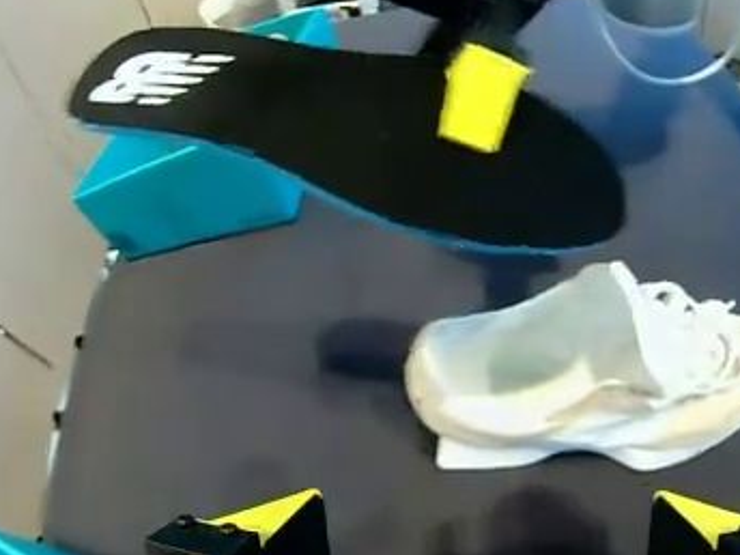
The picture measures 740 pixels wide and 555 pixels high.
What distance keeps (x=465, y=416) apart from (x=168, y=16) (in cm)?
257.5

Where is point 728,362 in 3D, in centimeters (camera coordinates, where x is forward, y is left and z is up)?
(22.5, -23.0, -5.2)

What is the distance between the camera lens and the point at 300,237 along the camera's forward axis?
523 millimetres

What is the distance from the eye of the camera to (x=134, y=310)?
21.73 inches

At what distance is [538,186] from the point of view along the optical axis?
168 mm

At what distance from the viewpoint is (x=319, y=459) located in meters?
0.359

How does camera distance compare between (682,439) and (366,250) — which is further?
(366,250)

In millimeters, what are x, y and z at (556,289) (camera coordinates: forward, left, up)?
(270, -117, -6)

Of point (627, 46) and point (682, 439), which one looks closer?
point (682, 439)

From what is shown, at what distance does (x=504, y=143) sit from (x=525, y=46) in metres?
0.637

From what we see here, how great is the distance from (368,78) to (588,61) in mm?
614

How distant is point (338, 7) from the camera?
1407mm

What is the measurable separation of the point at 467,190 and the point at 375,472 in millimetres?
259

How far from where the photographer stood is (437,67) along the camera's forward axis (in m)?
0.178

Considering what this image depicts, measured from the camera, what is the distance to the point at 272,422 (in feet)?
1.291

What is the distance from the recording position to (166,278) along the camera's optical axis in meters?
0.565

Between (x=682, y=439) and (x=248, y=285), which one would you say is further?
(x=248, y=285)

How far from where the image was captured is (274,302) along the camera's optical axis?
1.564 ft

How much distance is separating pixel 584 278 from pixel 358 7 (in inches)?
58.38

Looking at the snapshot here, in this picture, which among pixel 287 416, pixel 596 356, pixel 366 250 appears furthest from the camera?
pixel 366 250

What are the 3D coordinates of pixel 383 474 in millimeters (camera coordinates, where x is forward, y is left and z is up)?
(335, -6, -153)

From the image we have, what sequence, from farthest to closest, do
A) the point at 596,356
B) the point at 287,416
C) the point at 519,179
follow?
1. the point at 287,416
2. the point at 596,356
3. the point at 519,179

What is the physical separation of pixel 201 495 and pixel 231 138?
0.350 meters
